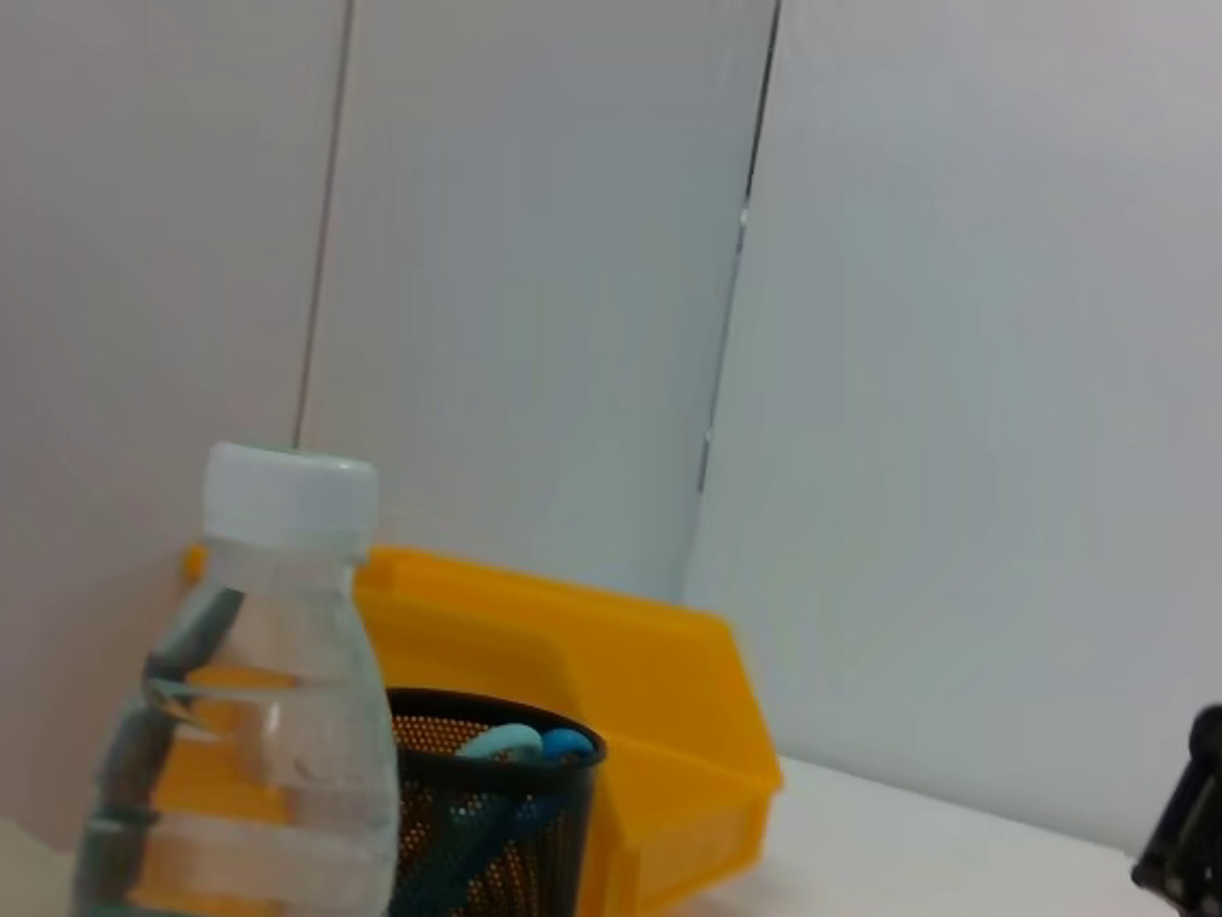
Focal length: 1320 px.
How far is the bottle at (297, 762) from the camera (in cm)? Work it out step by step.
Real size ≈ 5.2 cm
Endpoints: (115, 741), (398, 775)
Apparent size = √((398 − 115)² + (775 − 741)²) = 285 px
Distance from the camera = focal length × real size / apparent size = 1320 × 5.2 / 285 = 24.1 cm
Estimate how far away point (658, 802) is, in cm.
56.0
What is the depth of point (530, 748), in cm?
34.6
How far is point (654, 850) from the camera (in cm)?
45.2
